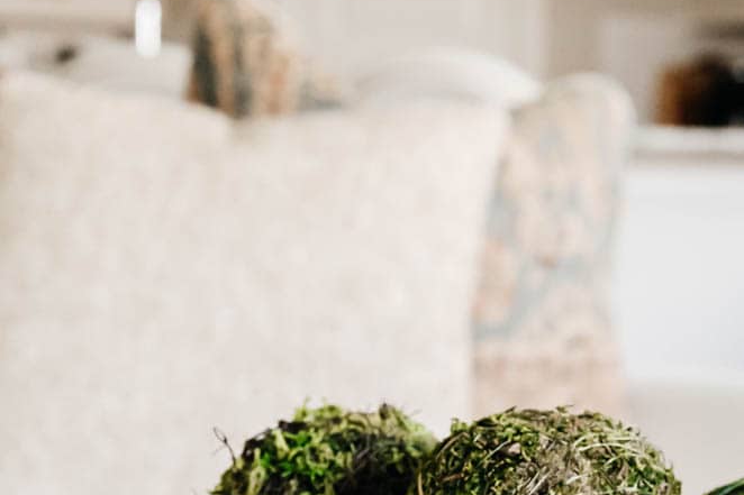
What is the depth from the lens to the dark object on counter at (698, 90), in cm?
632.8
